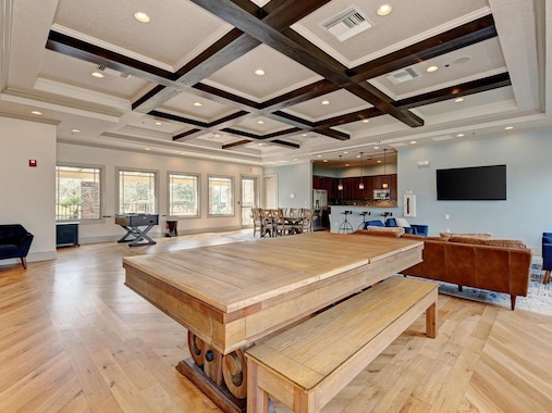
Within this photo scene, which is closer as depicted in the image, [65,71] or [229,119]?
[65,71]

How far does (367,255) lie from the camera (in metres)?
1.87

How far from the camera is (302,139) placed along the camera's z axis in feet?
27.5

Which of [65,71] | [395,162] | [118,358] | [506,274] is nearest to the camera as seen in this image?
[118,358]

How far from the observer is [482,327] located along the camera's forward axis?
106 inches

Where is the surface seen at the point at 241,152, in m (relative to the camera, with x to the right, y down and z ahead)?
(-1.19, -1.90, 9.72)

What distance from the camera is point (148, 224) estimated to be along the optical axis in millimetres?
7964

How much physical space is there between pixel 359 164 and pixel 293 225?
5.61m

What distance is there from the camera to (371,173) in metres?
12.6

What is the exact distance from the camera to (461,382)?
6.24ft

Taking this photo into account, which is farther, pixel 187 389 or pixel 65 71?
pixel 65 71

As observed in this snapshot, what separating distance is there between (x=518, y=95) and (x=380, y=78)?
2.18 metres

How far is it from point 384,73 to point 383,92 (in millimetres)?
1104

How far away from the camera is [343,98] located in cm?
503

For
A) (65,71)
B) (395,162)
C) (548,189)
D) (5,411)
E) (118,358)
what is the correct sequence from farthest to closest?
(395,162), (548,189), (65,71), (118,358), (5,411)

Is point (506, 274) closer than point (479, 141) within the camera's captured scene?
Yes

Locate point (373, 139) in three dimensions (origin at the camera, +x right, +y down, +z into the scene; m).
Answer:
(2.63, -1.80, 7.25)

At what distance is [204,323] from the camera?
1.19 m

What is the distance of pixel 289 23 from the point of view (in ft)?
8.25

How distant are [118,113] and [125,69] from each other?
86.7 inches

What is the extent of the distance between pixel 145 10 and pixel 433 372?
13.2 ft

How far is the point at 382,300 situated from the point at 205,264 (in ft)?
4.50

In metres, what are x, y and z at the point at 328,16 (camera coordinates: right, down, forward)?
(0.53, -1.91, 2.70)
